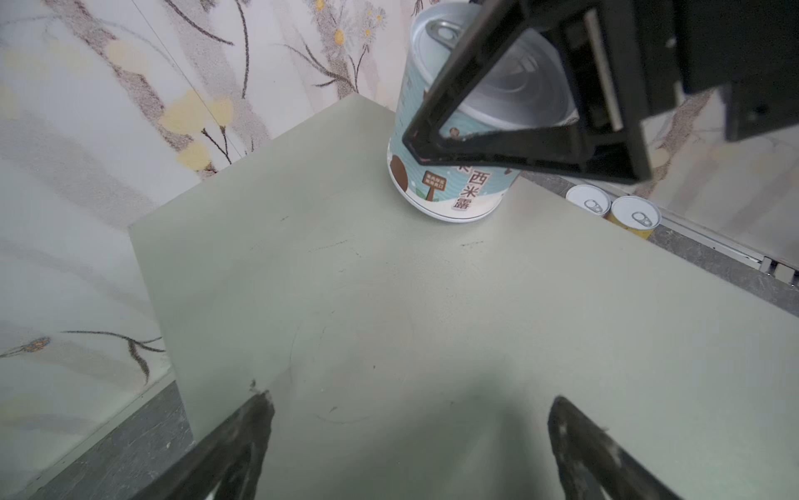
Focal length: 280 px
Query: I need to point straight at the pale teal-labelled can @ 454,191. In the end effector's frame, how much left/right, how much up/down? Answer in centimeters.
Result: Right: 2.4 cm and up: 5.0 cm
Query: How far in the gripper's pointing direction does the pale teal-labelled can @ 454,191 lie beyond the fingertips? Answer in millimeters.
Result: 71 mm
